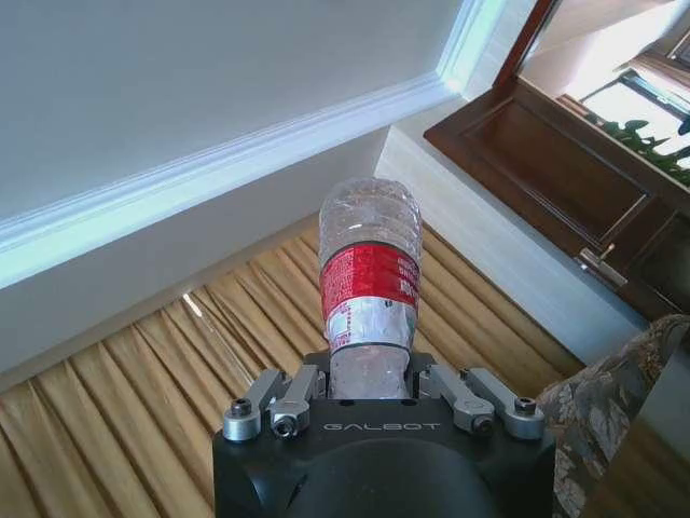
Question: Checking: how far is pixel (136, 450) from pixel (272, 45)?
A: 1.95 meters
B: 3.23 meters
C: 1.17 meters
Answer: A

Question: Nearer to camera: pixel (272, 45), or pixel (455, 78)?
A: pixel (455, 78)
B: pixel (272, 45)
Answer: B

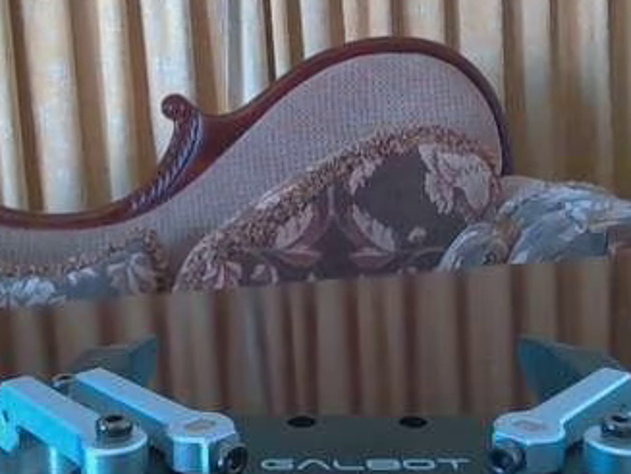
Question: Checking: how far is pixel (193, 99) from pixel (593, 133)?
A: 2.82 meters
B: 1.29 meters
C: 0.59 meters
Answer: B

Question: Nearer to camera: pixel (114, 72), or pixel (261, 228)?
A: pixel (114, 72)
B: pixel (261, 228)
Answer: B

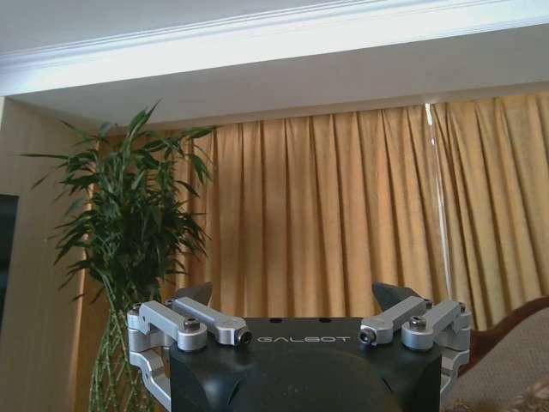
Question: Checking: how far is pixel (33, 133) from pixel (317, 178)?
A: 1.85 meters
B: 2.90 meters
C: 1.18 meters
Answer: A

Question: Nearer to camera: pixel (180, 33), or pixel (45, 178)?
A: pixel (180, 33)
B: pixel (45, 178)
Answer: A

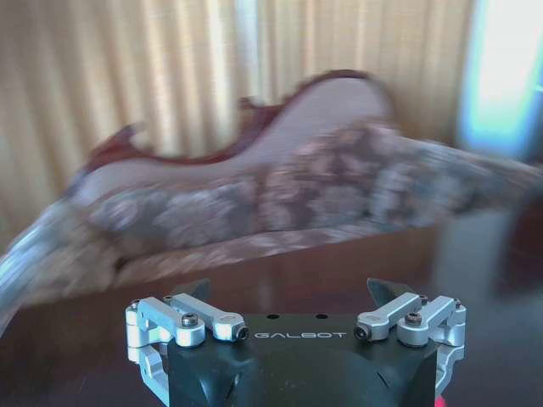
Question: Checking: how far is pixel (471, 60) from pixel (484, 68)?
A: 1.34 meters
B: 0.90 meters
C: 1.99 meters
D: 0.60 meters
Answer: D

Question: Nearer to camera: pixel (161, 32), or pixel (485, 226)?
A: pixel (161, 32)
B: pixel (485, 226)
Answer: B

